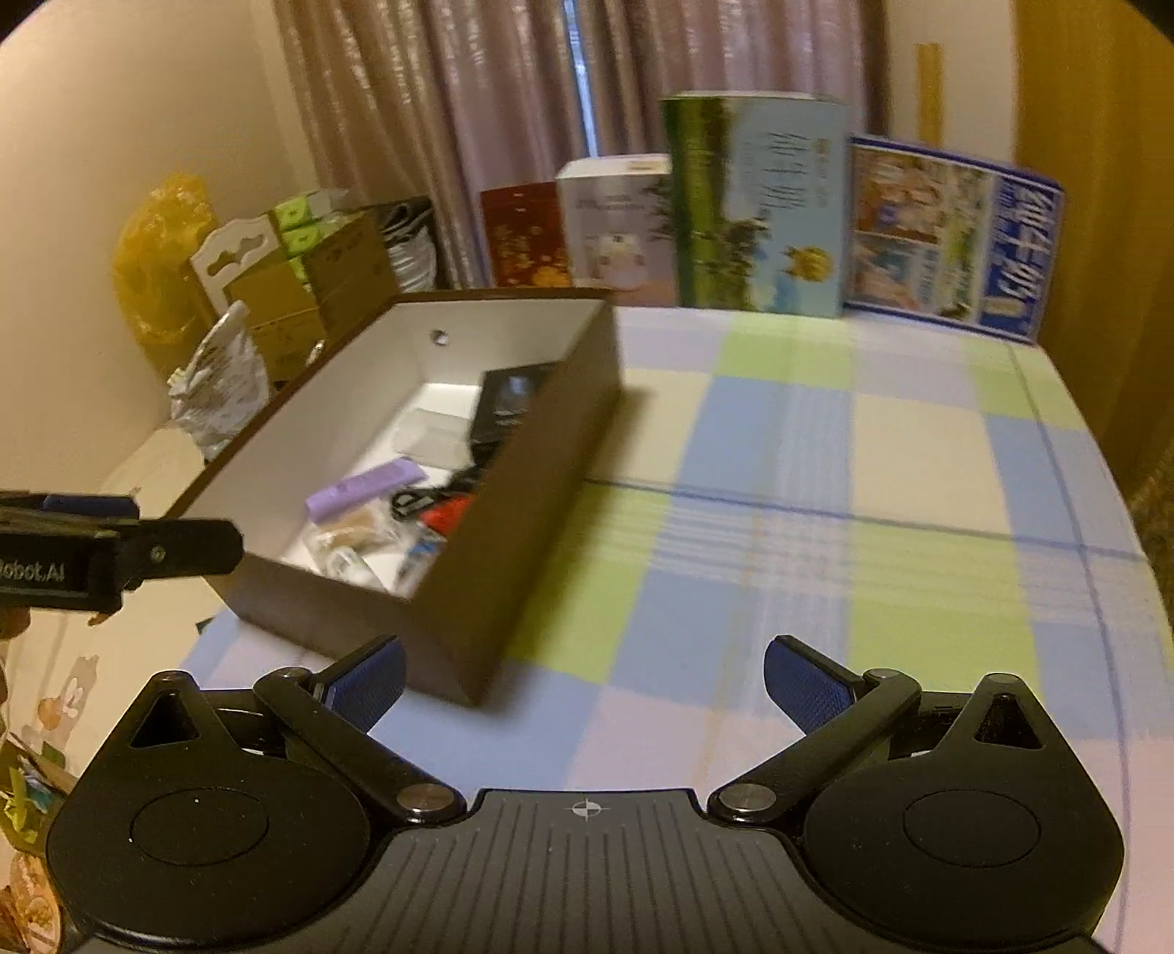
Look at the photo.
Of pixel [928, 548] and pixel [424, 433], pixel [928, 548] is lower.
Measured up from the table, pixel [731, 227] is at 11.2 centimetres.
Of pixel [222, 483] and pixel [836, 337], pixel [222, 483] is higher.
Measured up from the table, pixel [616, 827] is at 24.0 centimetres.
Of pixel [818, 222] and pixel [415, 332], pixel [415, 332] is lower.
